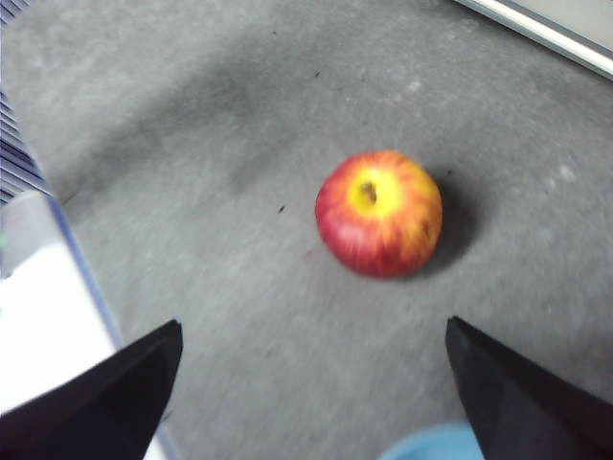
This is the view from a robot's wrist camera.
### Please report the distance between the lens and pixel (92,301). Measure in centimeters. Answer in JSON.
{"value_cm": 34.2}

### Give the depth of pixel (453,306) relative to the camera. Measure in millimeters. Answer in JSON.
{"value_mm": 258}

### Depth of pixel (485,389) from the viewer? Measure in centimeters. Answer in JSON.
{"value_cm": 9.8}

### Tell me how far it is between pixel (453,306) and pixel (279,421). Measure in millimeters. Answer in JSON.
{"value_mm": 126}

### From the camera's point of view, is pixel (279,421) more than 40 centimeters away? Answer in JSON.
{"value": false}

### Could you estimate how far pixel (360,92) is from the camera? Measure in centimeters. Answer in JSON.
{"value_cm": 34.0}

